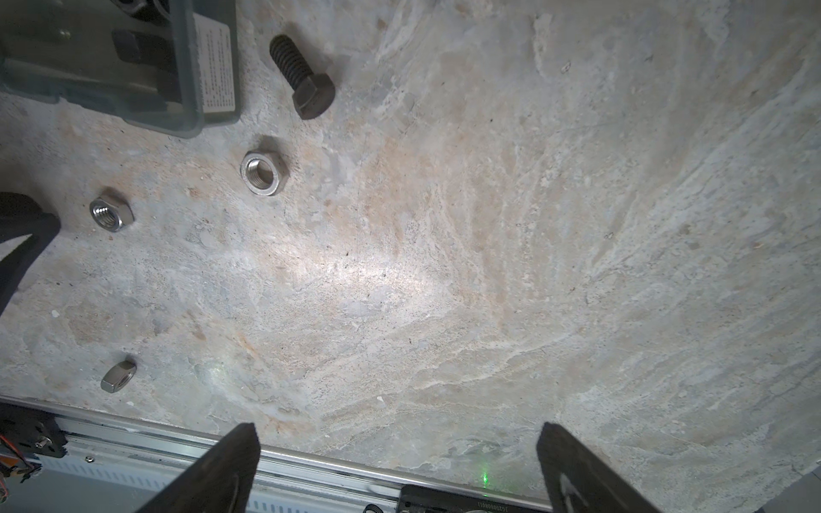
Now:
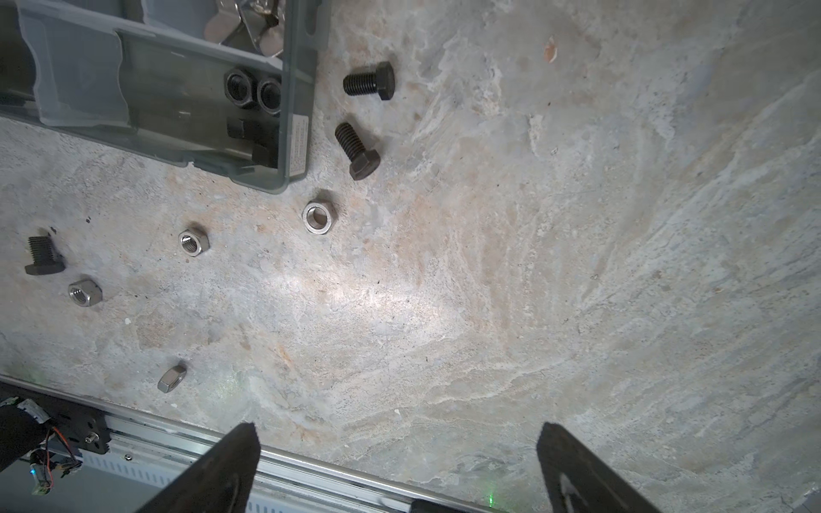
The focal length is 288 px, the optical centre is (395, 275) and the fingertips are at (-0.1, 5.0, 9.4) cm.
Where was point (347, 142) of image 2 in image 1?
[286, 62]
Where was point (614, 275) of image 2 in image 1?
[632, 232]
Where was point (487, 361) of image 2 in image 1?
[479, 340]
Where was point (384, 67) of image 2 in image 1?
out of view
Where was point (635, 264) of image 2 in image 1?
[660, 218]
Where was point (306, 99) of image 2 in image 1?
[224, 3]
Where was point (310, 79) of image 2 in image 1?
out of view
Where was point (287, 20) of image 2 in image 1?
out of view
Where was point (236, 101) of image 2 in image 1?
[124, 5]
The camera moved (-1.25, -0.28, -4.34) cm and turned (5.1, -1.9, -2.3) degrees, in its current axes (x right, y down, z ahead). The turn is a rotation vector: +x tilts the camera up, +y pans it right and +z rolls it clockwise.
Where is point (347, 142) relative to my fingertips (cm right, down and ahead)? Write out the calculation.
Match in image 1: (286, 62)
Lens distortion: small
With the camera's turn undone = (286, 62) rotated by (-5.1, 1.9, 2.3) degrees = (310, 98)
Parallax in y = 98 - 142 = -44 px
Pixels from centre = 98 - 275 = -177 px
Depth = (focal length × move down - pixels from centre × move ahead) / parallax = (288 × (-0.28) - (-177) × (-4.34)) / (-44) = (-80.64 - 768.18) / (-44) = -848.82 / (-44) = 19.3 cm
Right of the camera ≈ -3.3 cm
Down from the camera ≈ -8.4 cm
Offset = (right, down, depth) - fingertips = (-3.3, -8.4, 19.3) - (-0.1, 5.0, 9.4) = (-3.2, -13.4, 9.9) cm
Between the fingers? no
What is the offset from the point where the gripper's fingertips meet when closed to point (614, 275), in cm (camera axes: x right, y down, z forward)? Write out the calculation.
Match in image 1: (632, 232)
Lens distortion: small
With the camera's turn undone = (632, 232) rotated by (-5.1, 1.9, 2.3) degrees = (648, 267)
Parallax in x = 648 - 614 = 34 px
Pixels from centre = 648 - 395 = 253 px
Depth = (focal length × move right - pixels from centre × move ahead) / parallax = (288 × (-1.25) - 253 × (-4.34)) / 34 = (-360 - (-1098.02)) / 34 = 738.02 / 34 = 21.7 cm
Right of the camera = (x - centre x) × depth / focal length = (614 - 395) × 21.7 / 288 = 16.5 cm
Down from the camera = (y - centre y) × depth / focal length = (275 - 275) × 21.7 / 288 = 0.0 cm
Offset = (right, down, depth) - fingertips = (16.5, 0.0, 21.7) - (-0.1, 5.0, 9.4) = (16.6, -5.0, 12.3) cm
Between the fingers? no
